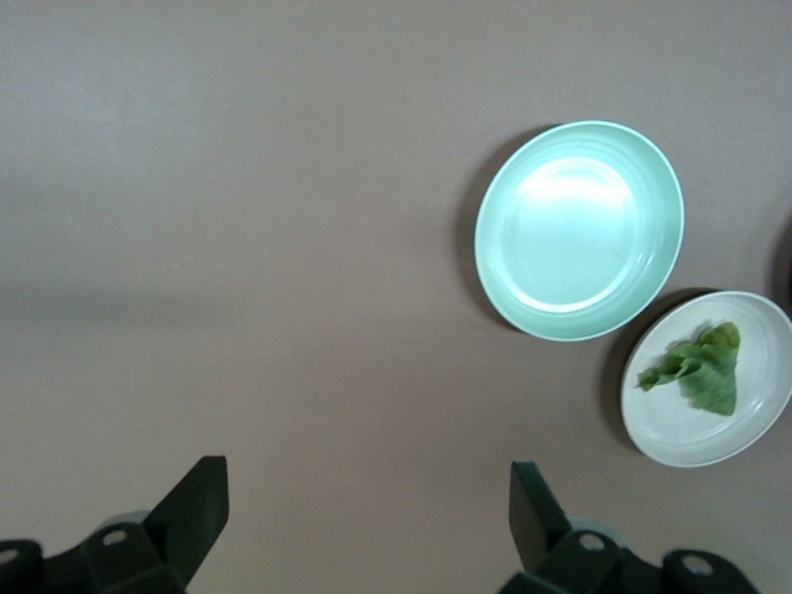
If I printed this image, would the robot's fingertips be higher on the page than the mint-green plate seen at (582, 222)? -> No.
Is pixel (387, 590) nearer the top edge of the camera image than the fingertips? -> No.
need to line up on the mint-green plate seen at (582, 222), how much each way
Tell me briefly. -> Shift 181 mm to the right and 112 mm up.
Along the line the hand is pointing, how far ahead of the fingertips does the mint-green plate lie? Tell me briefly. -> 296 mm from the fingertips.
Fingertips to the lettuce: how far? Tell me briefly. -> I'd put it at 439 mm.
